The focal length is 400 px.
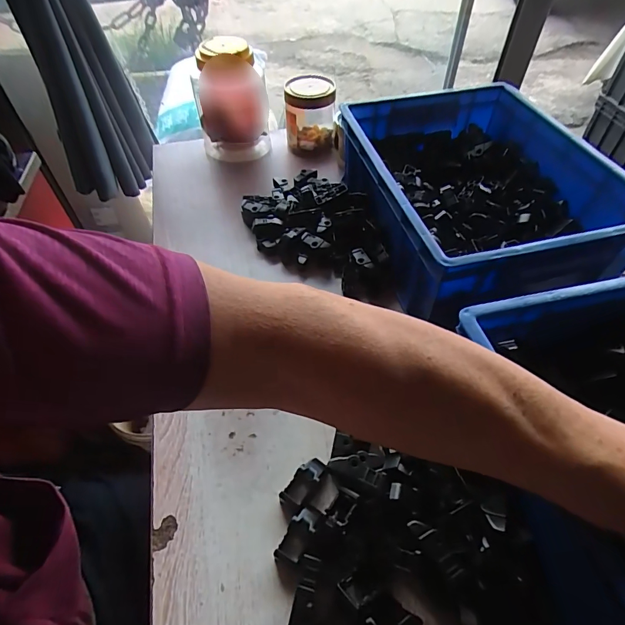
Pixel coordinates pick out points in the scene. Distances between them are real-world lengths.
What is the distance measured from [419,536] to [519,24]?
0.990m

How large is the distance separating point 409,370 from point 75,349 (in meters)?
0.158

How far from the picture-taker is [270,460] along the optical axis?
1.235 feet

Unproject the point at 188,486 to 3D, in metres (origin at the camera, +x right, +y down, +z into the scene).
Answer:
(-0.114, 0.159, 0.365)

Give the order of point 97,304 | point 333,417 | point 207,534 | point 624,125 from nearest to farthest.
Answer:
1. point 97,304
2. point 333,417
3. point 207,534
4. point 624,125

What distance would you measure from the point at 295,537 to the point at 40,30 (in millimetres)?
734

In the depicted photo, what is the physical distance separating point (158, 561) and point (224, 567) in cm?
5.5

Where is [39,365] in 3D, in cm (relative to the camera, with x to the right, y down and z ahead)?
(-11.8, 2.3, 17.2)

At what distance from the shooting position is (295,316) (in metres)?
0.207

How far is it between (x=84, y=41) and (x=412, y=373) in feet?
2.334

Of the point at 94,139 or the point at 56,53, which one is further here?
the point at 94,139

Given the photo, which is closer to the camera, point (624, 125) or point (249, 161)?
point (249, 161)

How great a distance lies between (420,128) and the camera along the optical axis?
0.597m

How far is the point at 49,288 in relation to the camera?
17.3 centimetres

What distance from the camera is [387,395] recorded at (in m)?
0.217

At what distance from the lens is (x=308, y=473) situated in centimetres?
35.5

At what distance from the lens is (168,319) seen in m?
0.190

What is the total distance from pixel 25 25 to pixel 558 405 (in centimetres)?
78.7

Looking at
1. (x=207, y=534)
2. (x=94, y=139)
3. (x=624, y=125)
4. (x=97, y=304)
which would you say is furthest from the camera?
(x=624, y=125)

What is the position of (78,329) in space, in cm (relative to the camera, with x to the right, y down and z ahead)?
(-10.3, 0.7, 17.5)

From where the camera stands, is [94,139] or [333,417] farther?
[94,139]

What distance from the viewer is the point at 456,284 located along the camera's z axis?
15.30 inches

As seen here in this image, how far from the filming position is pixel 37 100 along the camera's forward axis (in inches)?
33.44
